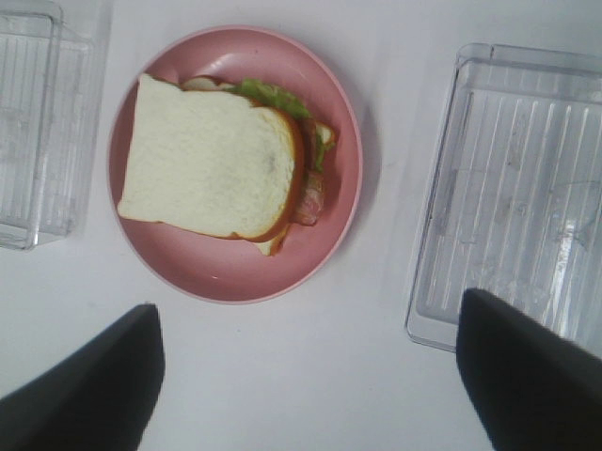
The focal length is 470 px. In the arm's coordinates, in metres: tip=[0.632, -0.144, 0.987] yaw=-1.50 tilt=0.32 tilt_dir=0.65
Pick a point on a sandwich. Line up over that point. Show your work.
Sandwich: at (206, 159)
Going straight down, the gripper lands at: (356, 225)
Gap right in the picture: about -0.108 m
Gap up in the picture: about 0.052 m
Picture right, in the arm's axes = (cos(yaw), sin(yaw)) = (cos(-1.50), sin(-1.50)) = (0.071, -0.997)
Picture up, in the arm's axes = (-sin(yaw), cos(yaw)) = (0.997, 0.071)
Move = gap right * picture right + gap up * picture up = -0.108 * (0.071, -0.997) + 0.052 * (0.997, 0.071) = (0.044, 0.111) m
Target = tip + move = (0.632, -0.144) + (0.044, 0.111) = (0.676, -0.033) m
Length of the move = sqrt(0.044^2 + 0.111^2) = 0.119 m
Lined up before moving (within 0.02 m)? 0.119 >= 0.02, so no
